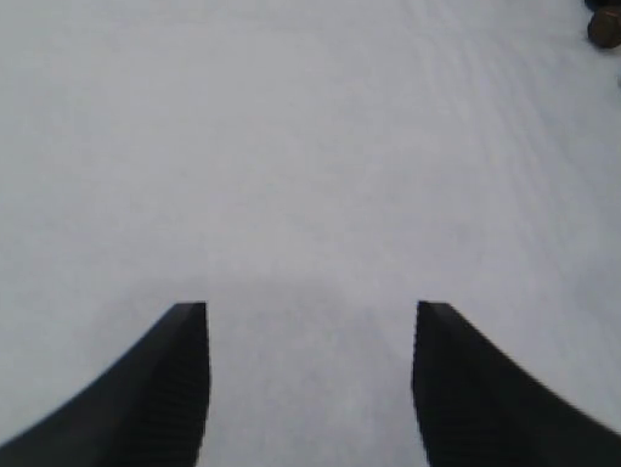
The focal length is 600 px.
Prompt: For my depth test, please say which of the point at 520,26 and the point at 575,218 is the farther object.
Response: the point at 520,26

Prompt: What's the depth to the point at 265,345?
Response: about 196 millimeters

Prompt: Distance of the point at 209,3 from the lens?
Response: about 279 millimeters

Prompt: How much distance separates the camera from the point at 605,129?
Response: about 272 millimeters

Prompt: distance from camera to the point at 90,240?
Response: about 206 millimeters

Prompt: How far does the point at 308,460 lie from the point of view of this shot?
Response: about 180 millimeters

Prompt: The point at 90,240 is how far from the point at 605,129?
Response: about 225 millimeters

